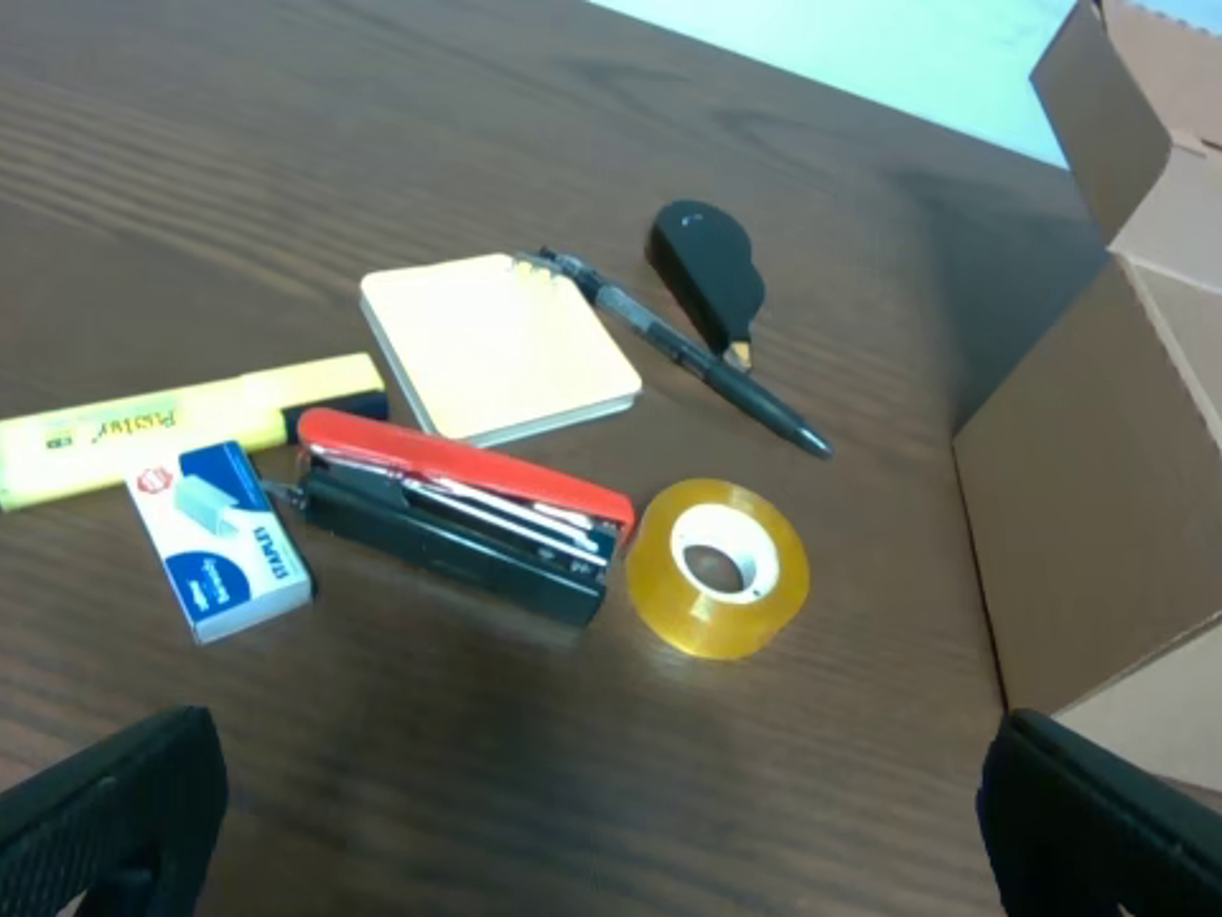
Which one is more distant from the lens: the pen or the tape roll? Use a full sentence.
Between the pen and the tape roll, the one lying at greater depth is the pen.
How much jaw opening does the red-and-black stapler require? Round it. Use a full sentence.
The estimated width of the red-and-black stapler is 4 cm.
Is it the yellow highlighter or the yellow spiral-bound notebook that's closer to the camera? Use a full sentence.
Of the two, the yellow highlighter and the yellow spiral-bound notebook, the one nearest the camera is the yellow highlighter.
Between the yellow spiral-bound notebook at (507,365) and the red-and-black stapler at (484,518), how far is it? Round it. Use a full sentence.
In the real scene, the red-and-black stapler at (484,518) and the yellow spiral-bound notebook at (507,365) are separated by 7 cm, point to point.
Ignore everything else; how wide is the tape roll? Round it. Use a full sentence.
Edge to edge, the tape roll spans 5 cm.
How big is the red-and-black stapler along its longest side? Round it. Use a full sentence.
At full length, the red-and-black stapler measures close to 9 cm.
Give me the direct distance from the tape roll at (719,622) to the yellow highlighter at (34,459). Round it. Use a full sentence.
The 3D distance between the tape roll at (719,622) and the yellow highlighter at (34,459) comes to 19 cm.
